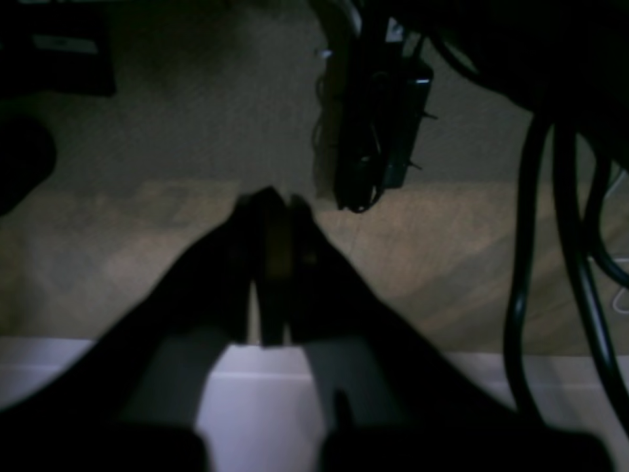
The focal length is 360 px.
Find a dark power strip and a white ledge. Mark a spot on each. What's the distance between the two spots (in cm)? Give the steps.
Dark power strip: at (381, 130), depth ≈ 56.9 cm
White ledge: at (257, 420), depth ≈ 106.3 cm
Difference across the image ≈ 74.5 cm
Depth difference = 106.3 - 56.9 = 49.4 cm
Distance = √(difference across the image² + depth difference²) = √(74.5² + 49.4²) = 89.4 cm
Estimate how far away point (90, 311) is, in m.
1.03
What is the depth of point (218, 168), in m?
0.68
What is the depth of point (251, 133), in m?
0.62
